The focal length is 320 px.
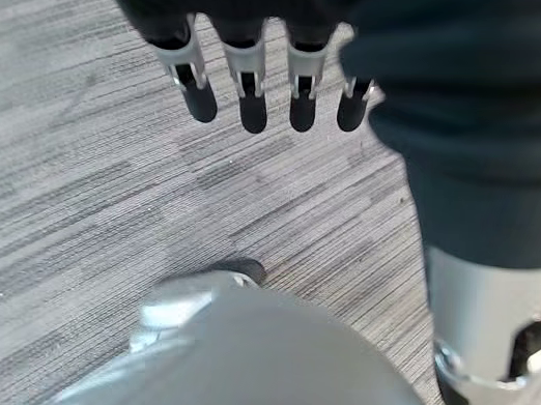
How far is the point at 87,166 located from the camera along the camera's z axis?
520 millimetres

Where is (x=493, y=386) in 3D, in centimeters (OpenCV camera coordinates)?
(5.7, 4.7, 7.7)

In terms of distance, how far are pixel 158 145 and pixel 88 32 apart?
0.200 metres

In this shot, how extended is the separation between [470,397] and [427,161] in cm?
6.8

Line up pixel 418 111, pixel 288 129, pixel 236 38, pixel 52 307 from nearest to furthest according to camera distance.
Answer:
pixel 418 111, pixel 236 38, pixel 52 307, pixel 288 129

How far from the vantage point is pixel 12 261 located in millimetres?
475

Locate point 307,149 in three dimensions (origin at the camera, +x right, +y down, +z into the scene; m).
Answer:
(0.073, -0.103, 0.641)

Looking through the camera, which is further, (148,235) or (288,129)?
(288,129)

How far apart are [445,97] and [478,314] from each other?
49mm

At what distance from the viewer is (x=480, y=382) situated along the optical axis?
3.07 inches

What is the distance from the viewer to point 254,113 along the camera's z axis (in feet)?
0.580

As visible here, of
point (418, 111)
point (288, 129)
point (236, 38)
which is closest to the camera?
point (418, 111)

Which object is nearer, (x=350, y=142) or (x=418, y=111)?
(x=418, y=111)

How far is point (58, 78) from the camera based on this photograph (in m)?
0.525

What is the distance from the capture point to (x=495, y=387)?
0.077 m

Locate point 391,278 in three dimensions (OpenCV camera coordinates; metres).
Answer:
(0.254, 0.159, 0.661)

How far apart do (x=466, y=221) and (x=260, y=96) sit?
0.405 feet

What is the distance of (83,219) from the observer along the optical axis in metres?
0.508

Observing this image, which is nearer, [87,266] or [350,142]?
[87,266]

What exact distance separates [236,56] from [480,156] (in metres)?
0.109

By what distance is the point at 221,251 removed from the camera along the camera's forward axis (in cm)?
56.1

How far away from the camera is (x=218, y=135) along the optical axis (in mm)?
589

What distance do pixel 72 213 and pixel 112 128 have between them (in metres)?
0.146
